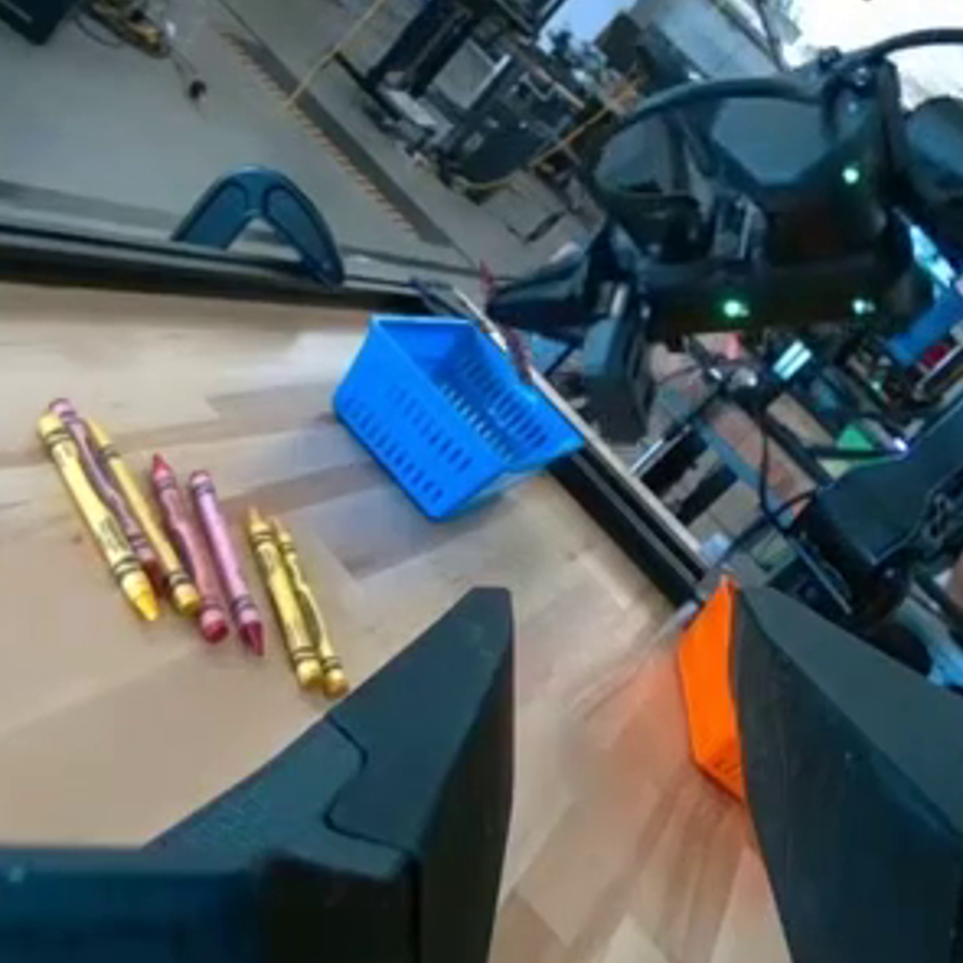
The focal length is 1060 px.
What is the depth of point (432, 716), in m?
0.074
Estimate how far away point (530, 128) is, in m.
4.550
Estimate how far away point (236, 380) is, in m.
0.526
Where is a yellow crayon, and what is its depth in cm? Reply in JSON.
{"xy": [57, 435], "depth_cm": 37.9}
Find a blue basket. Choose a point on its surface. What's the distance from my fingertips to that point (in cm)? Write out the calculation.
Where the fingertips would meet: pixel (637, 645), depth ≈ 11.0 cm
Blue basket: pixel (442, 412), depth ≈ 54.9 cm
Forward = object depth - fingertip depth = 54.9 - 11.0 = 43.9 cm
Right of the fingertips ≈ -6.0 cm
Down from the fingertips ≈ -4.4 cm
Straight-line distance = sqrt(forward^2 + right^2 + down^2) = sqrt(43.9^2 + (-6.0)^2 + (-4.4)^2) = 44.5 cm
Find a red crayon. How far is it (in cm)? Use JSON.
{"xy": [187, 536], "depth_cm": 38.9}
